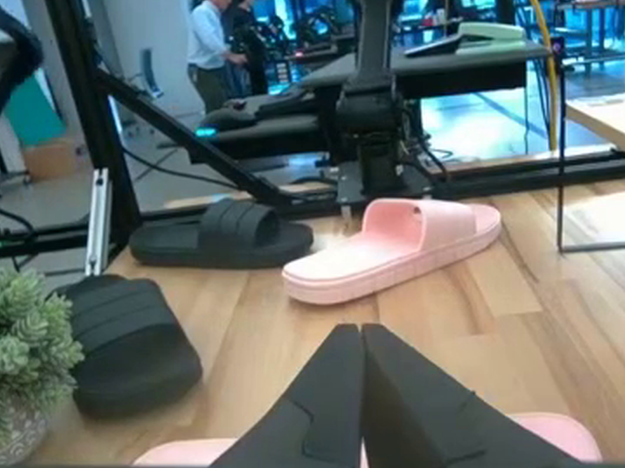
how far behind the spot at pixel (171, 374), depth-wise, is the spot at pixel (119, 185)? Use mm.
Answer: 364
Does the spot at pixel (133, 25) or the spot at pixel (382, 404) sit farther from the camera?
Answer: spot at pixel (133, 25)
Find the distance between the spot at pixel (411, 54) and the camera. Use mm.
Answer: 1102
Can you tell how far the spot at pixel (335, 376) is from the camera? Use mm.
Answer: 80
Need depth of the spot at pixel (51, 141) from the camera. Use mm.
Answer: 5347
